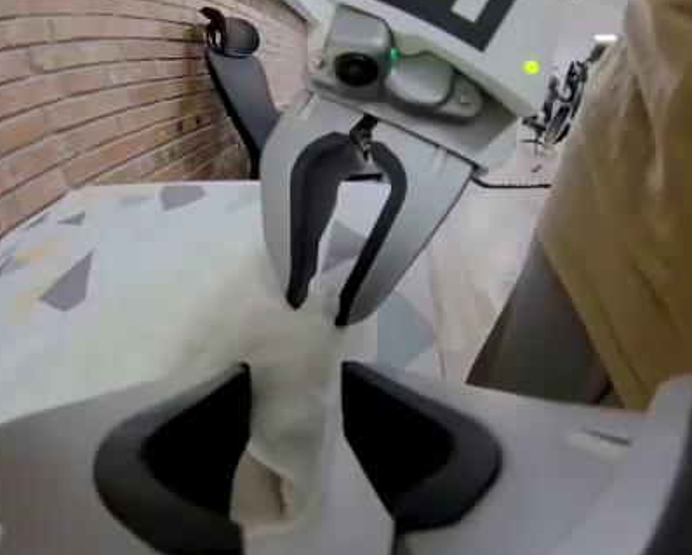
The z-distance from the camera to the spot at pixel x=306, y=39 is 172.0 cm.
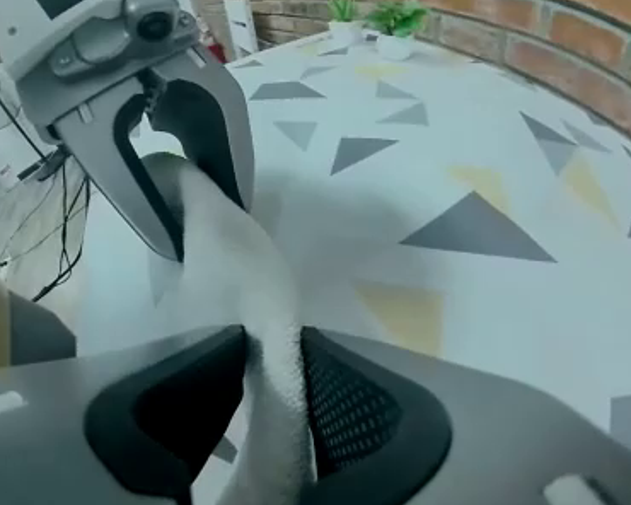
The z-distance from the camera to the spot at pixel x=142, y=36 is 7.4 cm.
